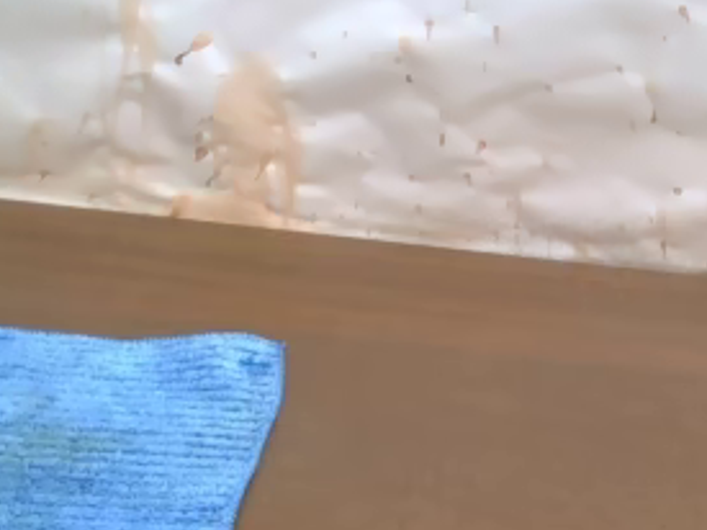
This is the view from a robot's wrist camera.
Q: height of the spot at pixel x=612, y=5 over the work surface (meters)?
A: Its height is 0.178 metres.
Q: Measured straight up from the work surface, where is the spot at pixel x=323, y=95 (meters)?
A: Its height is 0.096 metres.
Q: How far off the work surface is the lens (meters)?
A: It's 0.249 metres up.
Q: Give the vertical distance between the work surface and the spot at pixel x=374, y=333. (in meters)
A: It's 0.000 metres up.
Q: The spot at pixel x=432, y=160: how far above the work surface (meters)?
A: It's 0.060 metres up.
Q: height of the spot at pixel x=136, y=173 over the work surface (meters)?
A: Its height is 0.027 metres.
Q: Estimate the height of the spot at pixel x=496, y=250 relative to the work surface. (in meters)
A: It's 0.000 metres up.
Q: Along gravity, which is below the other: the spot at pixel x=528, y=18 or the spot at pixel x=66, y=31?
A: The spot at pixel x=66, y=31 is lower.
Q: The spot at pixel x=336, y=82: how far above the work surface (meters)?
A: Its height is 0.106 metres.
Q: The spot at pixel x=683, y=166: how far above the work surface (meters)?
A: Its height is 0.078 metres.
